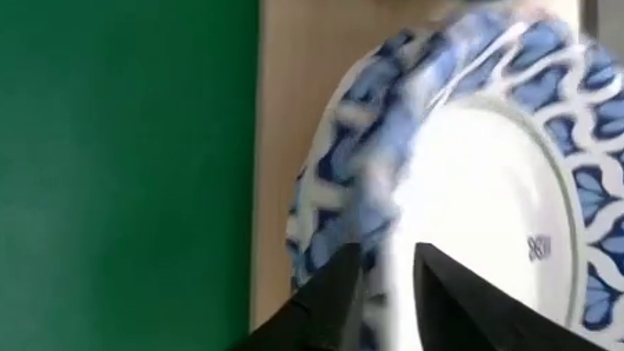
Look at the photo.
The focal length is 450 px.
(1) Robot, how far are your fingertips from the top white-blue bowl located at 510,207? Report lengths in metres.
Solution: 0.102 m
